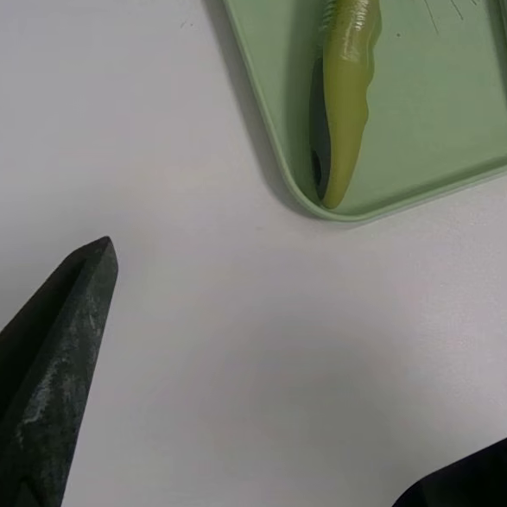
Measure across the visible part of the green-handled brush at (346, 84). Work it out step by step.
Physical size ~ 2.6 cm
Edges: (313, 80), (367, 87)
Apparent size = sqrt((367 - 313)**2 + (87 - 80)**2) = 54 px
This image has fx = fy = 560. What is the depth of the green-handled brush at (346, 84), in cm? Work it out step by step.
Distance = focal length * physical size / apparent size = 560 * 2.6 / 54 = 27.0 cm
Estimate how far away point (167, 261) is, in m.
0.270
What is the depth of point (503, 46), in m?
0.309
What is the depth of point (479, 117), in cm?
30.5
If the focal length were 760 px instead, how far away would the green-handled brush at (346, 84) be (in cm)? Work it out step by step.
Distance = focal length * physical size / apparent size = 760 * 2.6 / 54 = 36.6 cm
